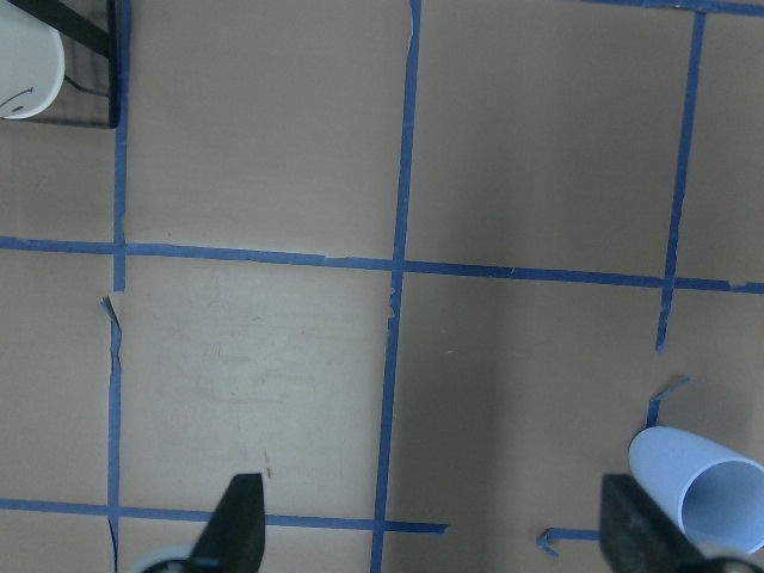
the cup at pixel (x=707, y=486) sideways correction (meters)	right 0.260
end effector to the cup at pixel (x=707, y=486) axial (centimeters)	29.2
